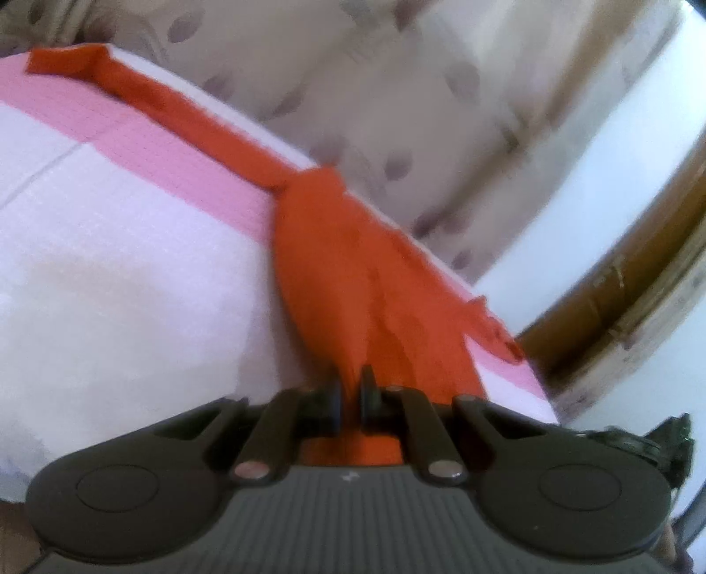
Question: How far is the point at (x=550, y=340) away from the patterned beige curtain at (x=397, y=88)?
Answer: 113 centimetres

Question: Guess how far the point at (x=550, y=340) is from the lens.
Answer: 115 centimetres

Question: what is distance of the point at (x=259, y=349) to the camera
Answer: 19 centimetres

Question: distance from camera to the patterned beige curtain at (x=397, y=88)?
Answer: 52 centimetres

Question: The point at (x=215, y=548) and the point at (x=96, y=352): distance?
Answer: 12 centimetres

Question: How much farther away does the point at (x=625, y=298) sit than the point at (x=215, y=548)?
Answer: 104 centimetres

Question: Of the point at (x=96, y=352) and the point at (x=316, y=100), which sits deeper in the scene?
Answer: The point at (x=316, y=100)

